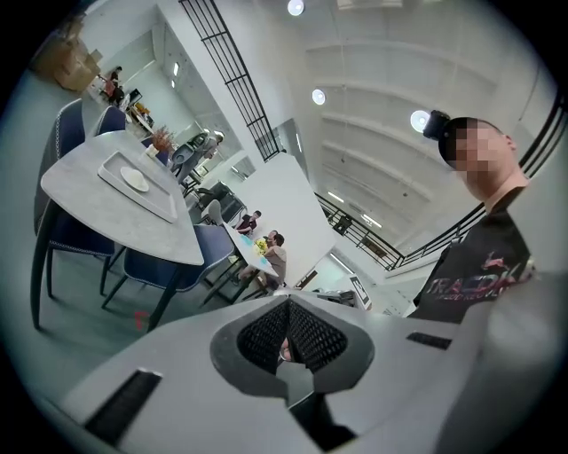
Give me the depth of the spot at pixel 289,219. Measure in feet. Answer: 11.1 feet
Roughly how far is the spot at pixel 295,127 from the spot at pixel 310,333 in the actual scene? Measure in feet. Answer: 21.3 feet
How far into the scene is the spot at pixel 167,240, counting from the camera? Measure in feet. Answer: 1.3 feet
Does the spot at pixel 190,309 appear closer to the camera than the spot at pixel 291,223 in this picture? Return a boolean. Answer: true
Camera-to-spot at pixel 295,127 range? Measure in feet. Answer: 15.9 feet
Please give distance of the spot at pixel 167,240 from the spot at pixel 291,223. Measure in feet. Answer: 9.8 feet
